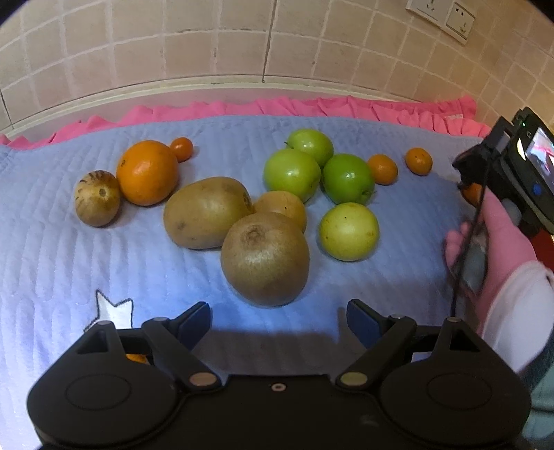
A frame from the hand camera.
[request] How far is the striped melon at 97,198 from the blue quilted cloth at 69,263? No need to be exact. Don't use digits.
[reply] fifty-five millimetres
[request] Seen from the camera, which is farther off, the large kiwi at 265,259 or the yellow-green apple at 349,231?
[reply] the yellow-green apple
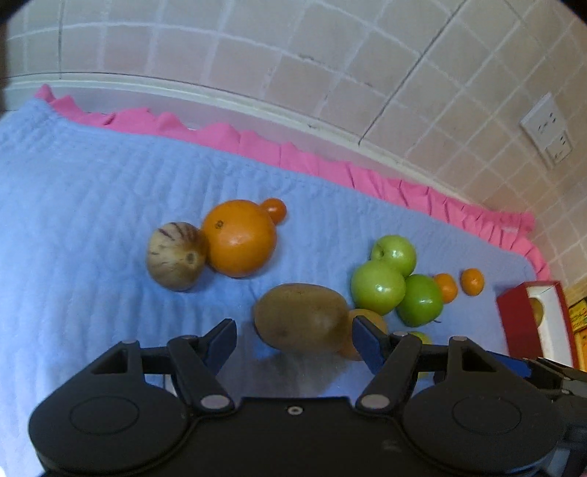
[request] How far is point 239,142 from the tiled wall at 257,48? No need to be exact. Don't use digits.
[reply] one hundred fifteen millimetres
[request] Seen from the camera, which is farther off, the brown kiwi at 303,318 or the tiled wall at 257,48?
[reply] the tiled wall
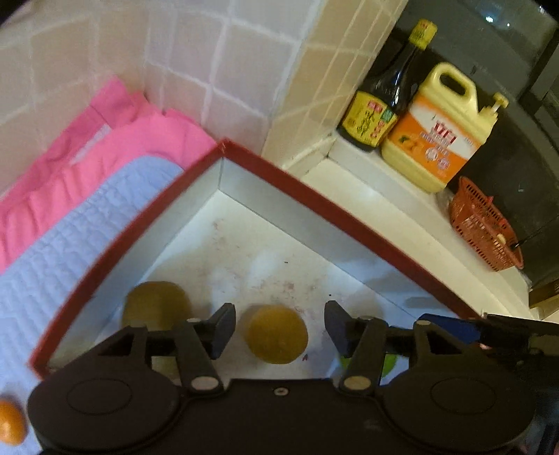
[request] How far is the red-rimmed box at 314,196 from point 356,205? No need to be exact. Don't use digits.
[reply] two hundred twenty-six millimetres
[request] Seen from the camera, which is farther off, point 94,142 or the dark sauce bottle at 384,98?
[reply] the dark sauce bottle at 384,98
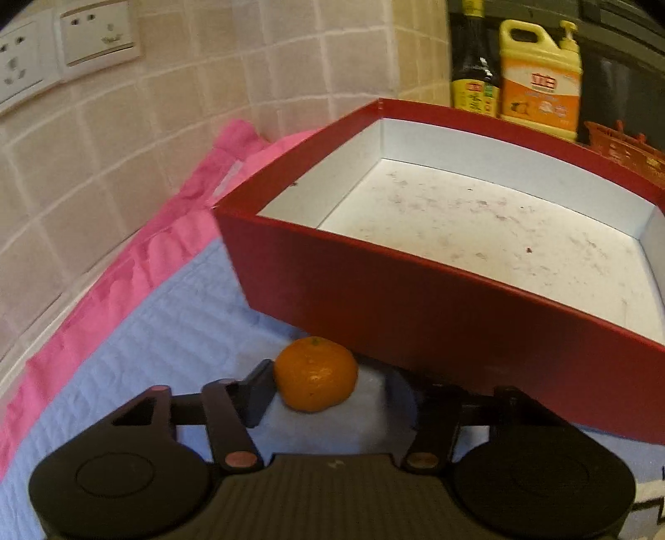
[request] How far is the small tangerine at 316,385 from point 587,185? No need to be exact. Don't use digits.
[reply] two hundred seventy-nine millimetres
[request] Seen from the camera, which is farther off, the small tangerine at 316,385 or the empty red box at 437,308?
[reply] the small tangerine
